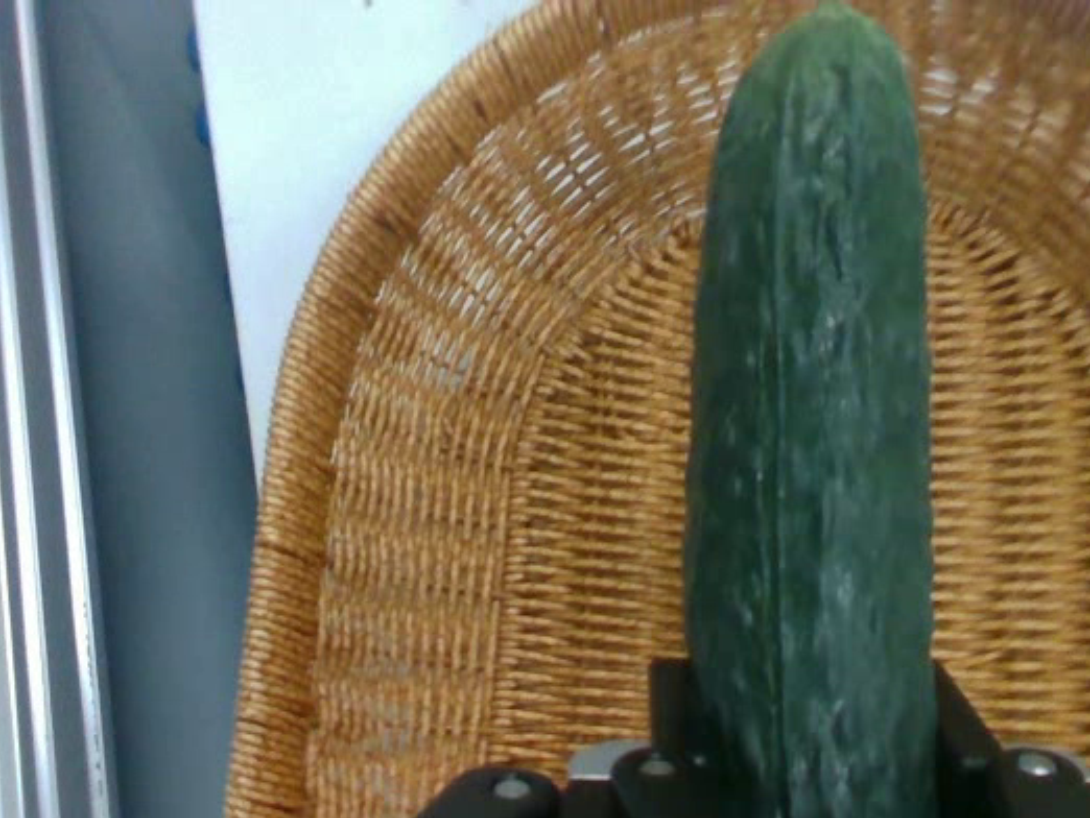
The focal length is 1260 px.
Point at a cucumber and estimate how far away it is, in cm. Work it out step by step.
Location: (809, 512)
Edges: (691, 467), (929, 462)
Span in pixels = √((929 − 691)² + (467 − 462)²) = 238 px
True span ≈ 2.9 cm
Depth = focal length × true span ÷ span in pixels = 1260 × 2.9 ÷ 238 = 15.4 cm
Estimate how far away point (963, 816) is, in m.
0.144
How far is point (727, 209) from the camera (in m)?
0.164
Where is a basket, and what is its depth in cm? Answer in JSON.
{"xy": [466, 585], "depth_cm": 38.0}
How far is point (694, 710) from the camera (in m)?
0.154
